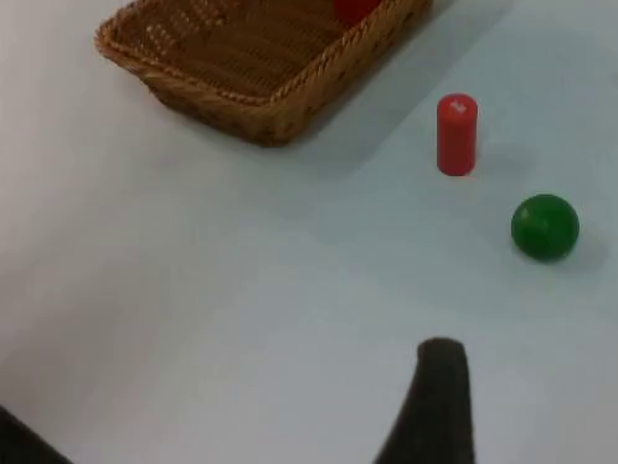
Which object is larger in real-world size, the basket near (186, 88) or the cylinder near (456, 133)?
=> the basket
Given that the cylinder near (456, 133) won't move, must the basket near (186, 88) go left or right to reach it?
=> right
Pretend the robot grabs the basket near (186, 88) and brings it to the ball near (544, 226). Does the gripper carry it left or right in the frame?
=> right
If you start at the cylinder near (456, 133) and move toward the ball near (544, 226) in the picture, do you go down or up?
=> down
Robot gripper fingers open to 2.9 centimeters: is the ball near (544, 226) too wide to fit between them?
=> yes
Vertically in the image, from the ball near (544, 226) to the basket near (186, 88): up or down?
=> up
